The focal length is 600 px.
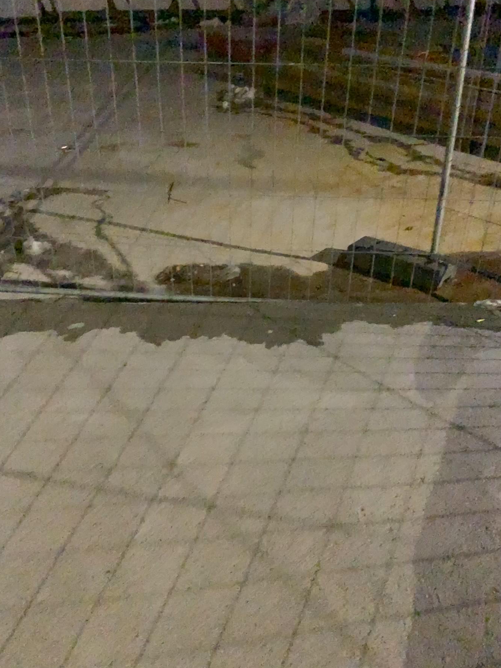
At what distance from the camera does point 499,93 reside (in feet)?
9.78

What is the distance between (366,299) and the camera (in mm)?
3222

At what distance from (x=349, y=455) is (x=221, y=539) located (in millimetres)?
565

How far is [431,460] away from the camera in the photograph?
206 cm

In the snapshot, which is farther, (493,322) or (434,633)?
(493,322)

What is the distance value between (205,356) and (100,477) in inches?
33.0

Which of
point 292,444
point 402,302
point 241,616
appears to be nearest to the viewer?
point 241,616

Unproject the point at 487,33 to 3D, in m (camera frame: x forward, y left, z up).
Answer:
(2.67, -1.06, 1.34)

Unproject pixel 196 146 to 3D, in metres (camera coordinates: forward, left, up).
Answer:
(2.89, 0.26, 0.90)

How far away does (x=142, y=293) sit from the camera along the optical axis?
3.32 metres

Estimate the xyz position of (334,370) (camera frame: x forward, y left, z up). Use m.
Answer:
(2.59, -0.37, -0.16)

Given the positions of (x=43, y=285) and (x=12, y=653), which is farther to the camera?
(x=43, y=285)

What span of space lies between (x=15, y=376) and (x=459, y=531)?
1.90 metres

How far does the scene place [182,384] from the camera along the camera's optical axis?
8.30 feet

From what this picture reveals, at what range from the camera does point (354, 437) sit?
219 cm

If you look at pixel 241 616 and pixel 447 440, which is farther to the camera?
pixel 447 440

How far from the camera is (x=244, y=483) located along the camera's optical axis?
200 cm

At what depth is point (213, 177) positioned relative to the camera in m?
2.98

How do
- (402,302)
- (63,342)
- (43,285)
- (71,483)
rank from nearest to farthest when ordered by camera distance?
1. (71,483)
2. (63,342)
3. (402,302)
4. (43,285)

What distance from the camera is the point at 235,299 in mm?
3246

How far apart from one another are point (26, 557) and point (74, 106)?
202cm

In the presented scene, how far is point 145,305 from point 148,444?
3.85 ft

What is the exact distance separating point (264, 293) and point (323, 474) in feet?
4.87
